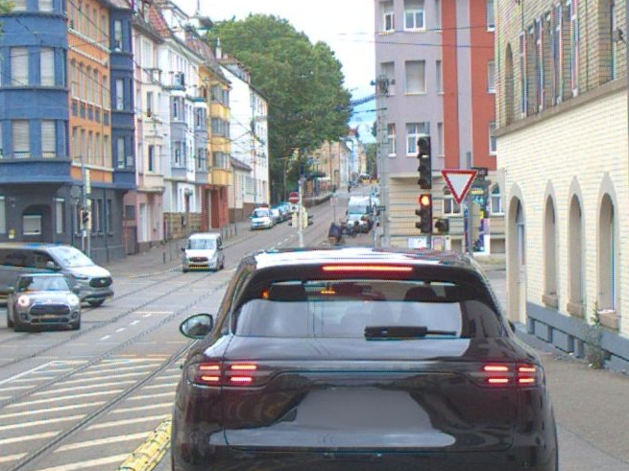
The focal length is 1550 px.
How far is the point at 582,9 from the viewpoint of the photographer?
81.8ft

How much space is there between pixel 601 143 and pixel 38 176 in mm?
53937

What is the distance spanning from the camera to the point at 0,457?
13.6 m

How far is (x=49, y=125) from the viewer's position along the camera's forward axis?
2960 inches

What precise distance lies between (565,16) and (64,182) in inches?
2022

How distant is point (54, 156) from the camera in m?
75.3

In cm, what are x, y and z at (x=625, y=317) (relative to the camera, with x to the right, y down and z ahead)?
(445, 111, 2208)

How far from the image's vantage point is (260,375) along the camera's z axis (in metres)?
7.34

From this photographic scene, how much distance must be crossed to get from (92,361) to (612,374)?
1103 cm

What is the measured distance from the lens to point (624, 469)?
11607mm

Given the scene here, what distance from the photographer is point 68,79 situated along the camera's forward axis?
76.8m

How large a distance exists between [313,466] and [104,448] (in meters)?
7.30

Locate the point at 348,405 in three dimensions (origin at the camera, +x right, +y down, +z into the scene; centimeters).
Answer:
(16, 76, 728)

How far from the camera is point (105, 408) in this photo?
1868 cm

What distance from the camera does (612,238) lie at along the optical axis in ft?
77.5

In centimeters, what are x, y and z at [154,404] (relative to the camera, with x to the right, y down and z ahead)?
(-201, 202, 1938)
